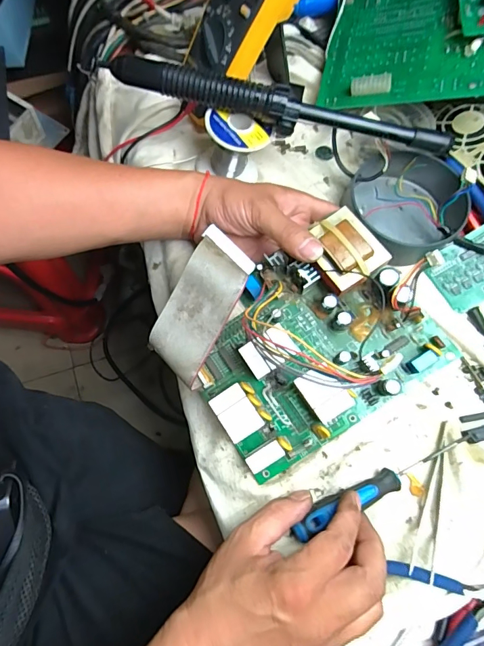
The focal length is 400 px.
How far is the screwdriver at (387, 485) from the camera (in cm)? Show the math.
Opposite edges: (289, 534), (462, 438)
Actual span across the line of sight ~ 15.8 cm
Span in the image = sqrt((462 - 289)**2 + (534 - 438)**2) = 198 px
Depth = focal length * actual span / span in the image = 400 * 15.8 / 198 = 31.9 cm
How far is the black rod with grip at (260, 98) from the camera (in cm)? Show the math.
Opposite edges: (111, 60), (442, 155)
Actual span across the line of sight ~ 30.6 cm
Span in the image = sqrt((442 - 111)**2 + (155 - 60)**2) = 344 px
Depth = focal length * actual span / span in the image = 400 * 30.6 / 344 = 35.6 cm
